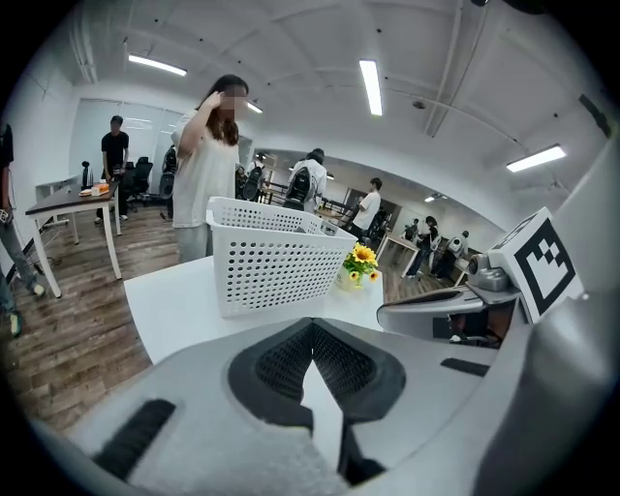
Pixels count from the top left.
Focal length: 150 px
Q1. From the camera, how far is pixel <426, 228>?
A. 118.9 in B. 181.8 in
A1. A

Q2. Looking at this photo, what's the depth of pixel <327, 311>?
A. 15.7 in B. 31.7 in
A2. A

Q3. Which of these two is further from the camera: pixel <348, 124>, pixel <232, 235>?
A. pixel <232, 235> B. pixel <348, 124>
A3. B

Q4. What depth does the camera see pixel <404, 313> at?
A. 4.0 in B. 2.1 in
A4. A

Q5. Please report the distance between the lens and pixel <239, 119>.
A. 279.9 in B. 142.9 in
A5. B

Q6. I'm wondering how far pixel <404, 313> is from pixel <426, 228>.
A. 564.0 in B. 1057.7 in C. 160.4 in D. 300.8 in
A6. C

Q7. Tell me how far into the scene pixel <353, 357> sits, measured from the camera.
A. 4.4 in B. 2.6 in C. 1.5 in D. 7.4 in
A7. B

